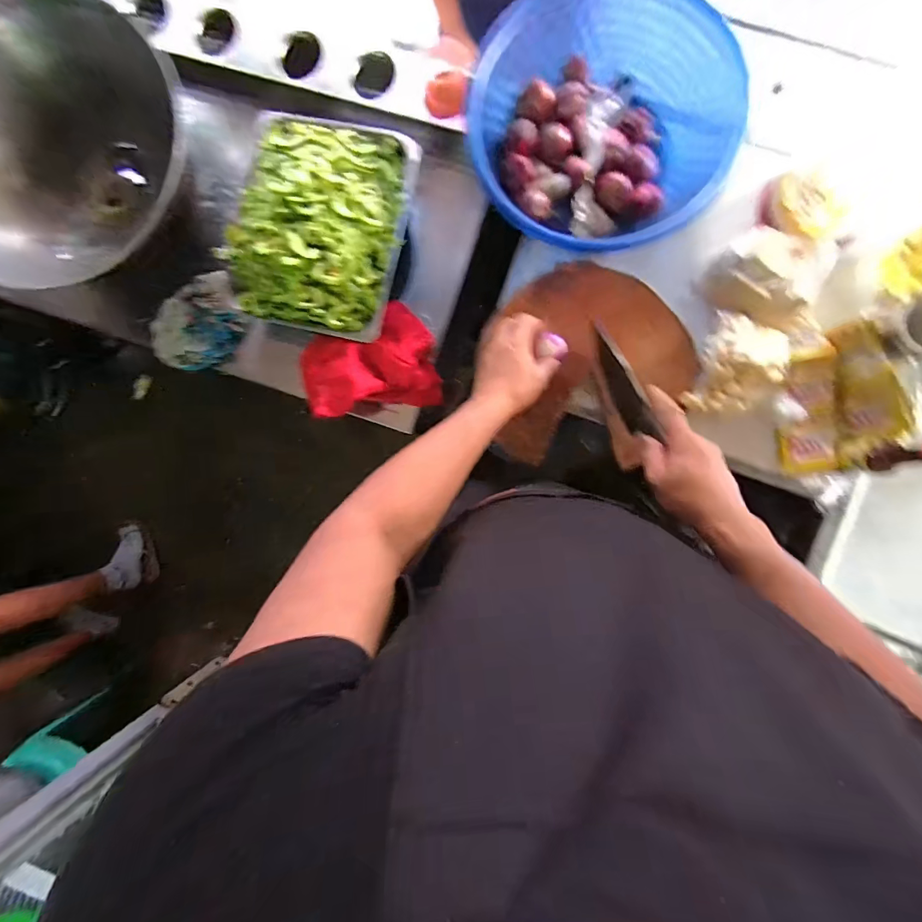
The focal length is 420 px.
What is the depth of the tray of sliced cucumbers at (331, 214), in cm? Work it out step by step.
Edges: (341, 122), (292, 328)
Real size ≈ 31.2 cm
Size in pixels = √((341 - 292)² + (328 - 122)²) = 212 px
Distance from the camera = focal length × real size / size in pixels = 420 × 31.2 / 212 = 61.8 cm
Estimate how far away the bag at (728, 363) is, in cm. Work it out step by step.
Edges: (743, 315), (697, 413)
Real size ≈ 15.5 cm
Size in pixels = √((743 - 697)² + (413 - 315)²) = 108 px
Distance from the camera = focal length × real size / size in pixels = 420 × 15.5 / 108 = 60.3 cm
